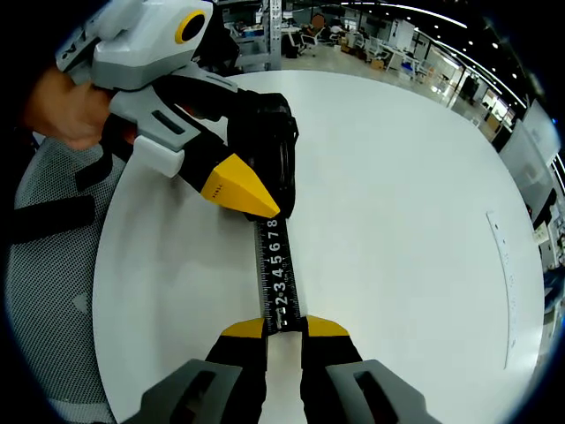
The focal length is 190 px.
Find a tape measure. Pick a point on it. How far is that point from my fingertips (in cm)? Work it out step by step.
Where the fingertips would meet: at (290, 310), depth: about 12.5 cm
Tape measure: at (281, 309), depth: about 10.7 cm
Ahead = object depth - fingertip depth = 10.7 - 12.5 = -1.8 cm
Right of the fingertips: about -0.6 cm
Down from the fingertips: about -1.0 cm
Straight-line distance = sqrt(ahead^2 + right^2 + down^2) = sqrt((-1.8)^2 + (-0.6)^2 + (-1.0)^2) = 2.1 cm
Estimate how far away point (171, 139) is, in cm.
8.5
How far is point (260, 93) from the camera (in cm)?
28.8
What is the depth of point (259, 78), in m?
0.334
